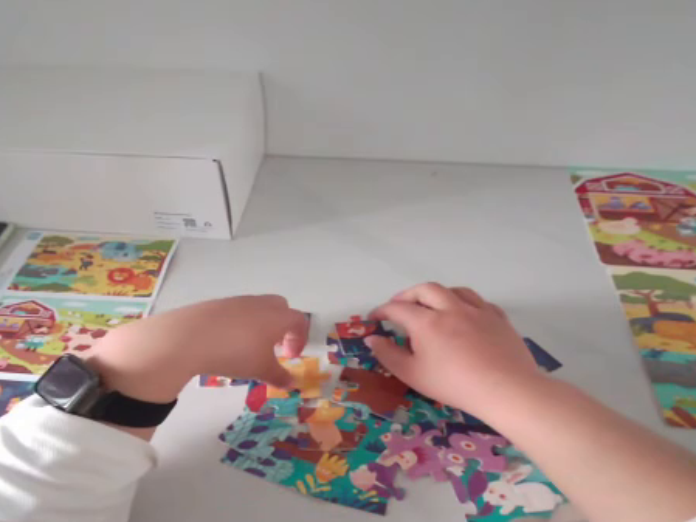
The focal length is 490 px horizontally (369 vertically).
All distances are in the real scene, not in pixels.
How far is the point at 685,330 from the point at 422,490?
1.083 feet

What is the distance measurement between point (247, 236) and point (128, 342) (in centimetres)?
31.8

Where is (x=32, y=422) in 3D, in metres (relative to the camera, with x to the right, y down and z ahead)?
(-0.169, 0.111, 0.224)

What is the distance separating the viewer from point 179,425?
1.158 ft

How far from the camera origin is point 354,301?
0.486 meters

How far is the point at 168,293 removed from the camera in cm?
48.3

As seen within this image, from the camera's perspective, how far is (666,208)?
0.664 meters

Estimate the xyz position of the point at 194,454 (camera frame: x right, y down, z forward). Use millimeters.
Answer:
(-118, 195, 333)

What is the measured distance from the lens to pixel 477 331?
0.340 meters

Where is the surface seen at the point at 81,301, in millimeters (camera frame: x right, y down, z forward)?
(-271, 50, 465)

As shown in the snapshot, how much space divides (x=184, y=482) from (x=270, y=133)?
61.3 centimetres

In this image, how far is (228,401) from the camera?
1.232 ft

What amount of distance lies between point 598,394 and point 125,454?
38.4 centimetres

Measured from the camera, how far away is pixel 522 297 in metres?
0.513

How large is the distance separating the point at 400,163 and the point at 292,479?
1.939ft

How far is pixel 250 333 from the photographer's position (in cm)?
31.6

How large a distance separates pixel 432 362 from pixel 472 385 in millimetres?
33

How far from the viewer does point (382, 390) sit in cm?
39.5
